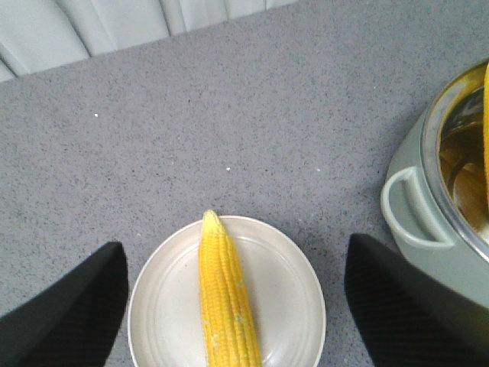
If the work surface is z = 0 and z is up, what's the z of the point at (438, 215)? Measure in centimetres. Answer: It's 12.5 cm up.
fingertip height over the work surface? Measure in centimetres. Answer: The tips are 30.3 cm up.
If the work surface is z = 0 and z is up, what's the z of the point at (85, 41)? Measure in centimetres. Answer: It's 2.5 cm up.
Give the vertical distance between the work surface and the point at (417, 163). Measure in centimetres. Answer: It's 12.8 cm up.
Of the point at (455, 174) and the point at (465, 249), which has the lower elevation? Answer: It's the point at (455, 174).
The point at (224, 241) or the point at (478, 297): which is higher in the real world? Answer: The point at (478, 297) is higher.
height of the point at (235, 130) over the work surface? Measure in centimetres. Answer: Its height is 0.0 cm.
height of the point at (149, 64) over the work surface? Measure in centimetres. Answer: It's 0.0 cm up.
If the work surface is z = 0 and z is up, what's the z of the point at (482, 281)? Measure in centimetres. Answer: It's 10.7 cm up.
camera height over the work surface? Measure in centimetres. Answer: The camera is at 42.3 cm.
